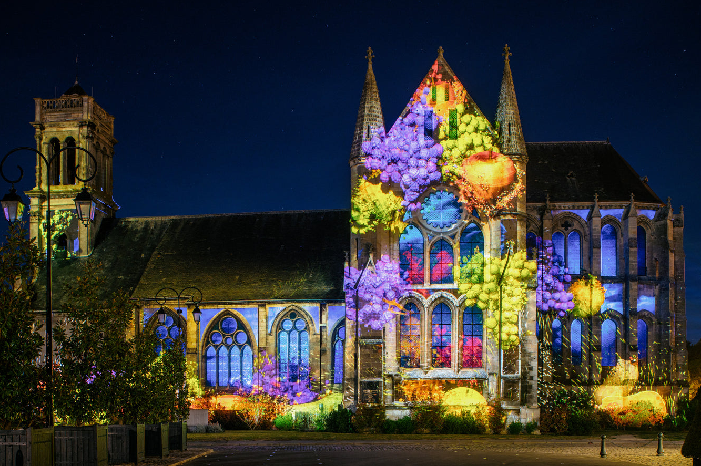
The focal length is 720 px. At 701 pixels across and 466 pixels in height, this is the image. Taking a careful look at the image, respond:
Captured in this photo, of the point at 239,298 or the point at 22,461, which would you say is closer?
the point at 22,461

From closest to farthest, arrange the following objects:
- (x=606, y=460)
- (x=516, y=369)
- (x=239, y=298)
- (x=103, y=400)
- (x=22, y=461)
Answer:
(x=22, y=461) < (x=103, y=400) < (x=606, y=460) < (x=516, y=369) < (x=239, y=298)

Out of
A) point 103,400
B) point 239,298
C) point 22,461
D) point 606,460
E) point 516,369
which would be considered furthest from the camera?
point 239,298

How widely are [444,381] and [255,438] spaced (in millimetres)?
8800

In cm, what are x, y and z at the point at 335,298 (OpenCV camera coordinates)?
(-79, 342, 3726)

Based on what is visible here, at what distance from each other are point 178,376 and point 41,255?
10157 millimetres

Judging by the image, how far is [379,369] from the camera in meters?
32.2

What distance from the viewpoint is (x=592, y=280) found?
125 feet

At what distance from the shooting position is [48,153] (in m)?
44.9

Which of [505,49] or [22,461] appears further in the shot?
[505,49]

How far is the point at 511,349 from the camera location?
3195 centimetres

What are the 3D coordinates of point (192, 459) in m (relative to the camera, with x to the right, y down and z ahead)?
(-4.65, 6.67, 20.95)

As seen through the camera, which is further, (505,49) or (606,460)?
(505,49)

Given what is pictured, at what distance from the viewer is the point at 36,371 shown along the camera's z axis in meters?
13.9

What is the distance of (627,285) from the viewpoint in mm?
37972

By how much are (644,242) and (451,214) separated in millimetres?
12609

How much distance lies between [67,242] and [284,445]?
24.4 metres

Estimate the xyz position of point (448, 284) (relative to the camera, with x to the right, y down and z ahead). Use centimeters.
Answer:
(451, 238, 3309)

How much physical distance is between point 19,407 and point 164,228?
31.8 meters

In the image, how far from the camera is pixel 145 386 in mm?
20286

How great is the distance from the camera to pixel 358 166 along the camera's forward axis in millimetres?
33686

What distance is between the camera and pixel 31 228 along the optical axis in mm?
44960

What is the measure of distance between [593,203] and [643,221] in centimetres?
290
